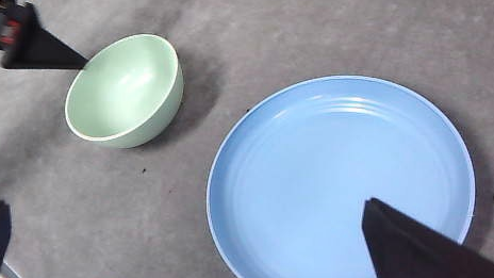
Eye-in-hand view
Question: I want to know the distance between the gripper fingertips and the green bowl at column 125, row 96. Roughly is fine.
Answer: About 17 inches from the green bowl at column 125, row 96.

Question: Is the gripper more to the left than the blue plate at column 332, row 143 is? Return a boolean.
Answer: true

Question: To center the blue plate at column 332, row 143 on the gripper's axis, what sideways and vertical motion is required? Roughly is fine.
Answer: It's 5 inches to the right and 4 inches down.

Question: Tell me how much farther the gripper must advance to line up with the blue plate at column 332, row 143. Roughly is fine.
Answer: Looks like 10 inches.

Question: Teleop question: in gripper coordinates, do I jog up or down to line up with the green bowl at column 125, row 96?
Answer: For pointing at the green bowl at column 125, row 96, the required vertical shift in gripper coordinates is down.

